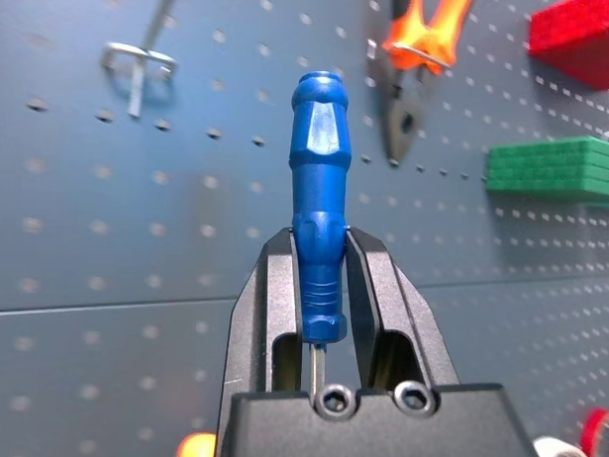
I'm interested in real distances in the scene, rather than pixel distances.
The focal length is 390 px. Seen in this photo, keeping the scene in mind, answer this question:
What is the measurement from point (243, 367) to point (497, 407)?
46 mm

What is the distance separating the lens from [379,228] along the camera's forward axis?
26.0 cm

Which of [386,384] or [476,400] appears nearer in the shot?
[476,400]

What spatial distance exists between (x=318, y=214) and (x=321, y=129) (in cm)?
2.7

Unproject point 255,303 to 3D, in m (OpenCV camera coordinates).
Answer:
(-0.012, 0.018, 0.093)

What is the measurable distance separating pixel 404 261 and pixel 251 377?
21.5 centimetres

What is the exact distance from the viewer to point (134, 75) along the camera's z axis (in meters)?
0.181

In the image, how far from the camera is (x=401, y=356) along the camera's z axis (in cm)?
8.4

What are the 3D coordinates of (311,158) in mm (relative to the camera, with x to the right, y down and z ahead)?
(2, -21, 120)

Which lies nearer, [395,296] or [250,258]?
[395,296]

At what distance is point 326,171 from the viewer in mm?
121

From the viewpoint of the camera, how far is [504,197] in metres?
0.338

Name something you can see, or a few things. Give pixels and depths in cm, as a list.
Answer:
- small blue-handled screwdriver (320,230): 11.9 cm

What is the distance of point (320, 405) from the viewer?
0.062 m

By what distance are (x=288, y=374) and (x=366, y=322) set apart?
0.022 metres

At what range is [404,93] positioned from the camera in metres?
0.268

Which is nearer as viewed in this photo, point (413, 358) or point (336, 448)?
point (336, 448)

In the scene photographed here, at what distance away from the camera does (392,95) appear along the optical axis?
265mm
